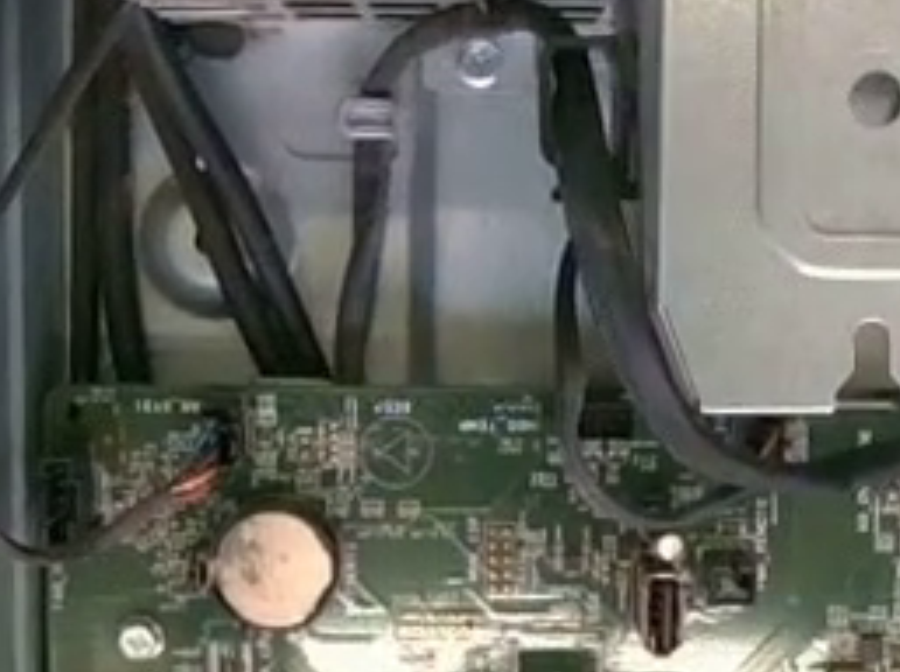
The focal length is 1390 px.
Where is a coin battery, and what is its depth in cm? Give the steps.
Location: (271, 561)
Edge pixels: (232, 523), (322, 612)
Span in pixels = √((322 - 232)² + (612 - 523)²) = 127 px
True span ≈ 2.2 cm
Depth = focal length · true span / span in pixels = 1390 · 2.2 / 127 = 24.1 cm
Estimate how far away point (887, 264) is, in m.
0.158
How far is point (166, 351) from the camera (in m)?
0.255
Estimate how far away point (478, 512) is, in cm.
24.2
